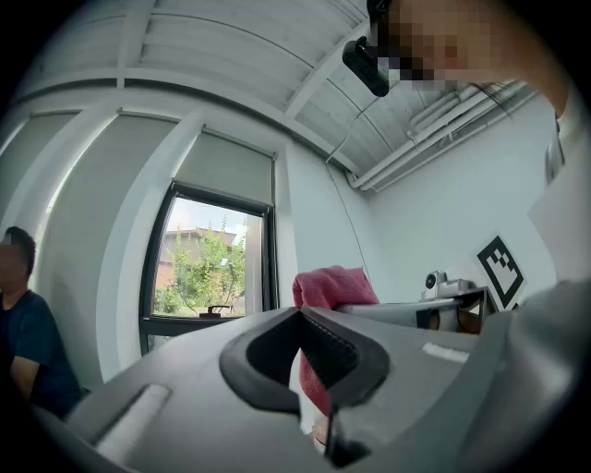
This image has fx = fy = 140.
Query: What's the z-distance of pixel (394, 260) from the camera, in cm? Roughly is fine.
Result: 153cm
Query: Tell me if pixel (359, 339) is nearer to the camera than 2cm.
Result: No
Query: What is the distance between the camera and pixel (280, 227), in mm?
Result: 965mm
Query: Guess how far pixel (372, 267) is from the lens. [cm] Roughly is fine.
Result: 128cm
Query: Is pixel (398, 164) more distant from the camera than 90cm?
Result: Yes
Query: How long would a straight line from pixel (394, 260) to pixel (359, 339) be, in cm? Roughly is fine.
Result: 192cm
